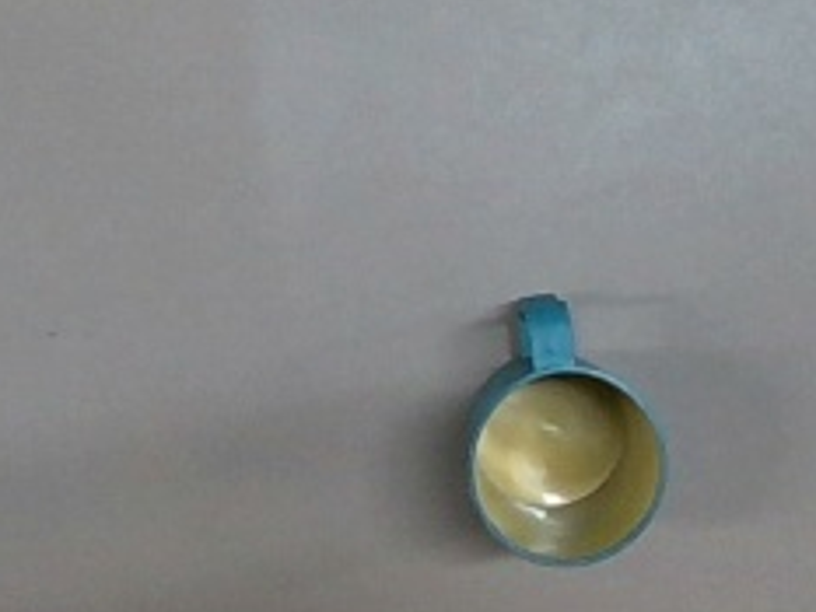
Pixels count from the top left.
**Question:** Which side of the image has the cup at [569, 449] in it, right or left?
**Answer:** right

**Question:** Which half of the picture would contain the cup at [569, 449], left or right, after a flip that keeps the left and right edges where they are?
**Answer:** right

